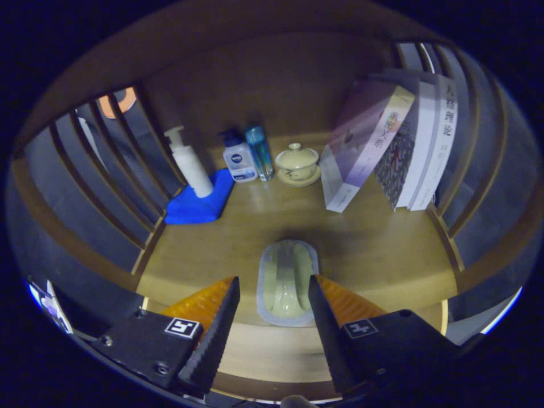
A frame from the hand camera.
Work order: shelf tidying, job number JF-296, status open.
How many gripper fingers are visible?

There are two gripper fingers.

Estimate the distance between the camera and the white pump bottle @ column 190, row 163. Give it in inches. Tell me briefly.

Around 13.0 inches.

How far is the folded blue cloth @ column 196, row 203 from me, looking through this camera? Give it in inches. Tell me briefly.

14.1 inches, roughly.

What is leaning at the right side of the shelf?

Some books are leaning there.

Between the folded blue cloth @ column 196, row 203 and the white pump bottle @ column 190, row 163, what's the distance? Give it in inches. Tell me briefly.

Straight line: 3.7 inches.

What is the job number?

JF-296

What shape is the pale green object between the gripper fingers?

An oblong with rounded ends

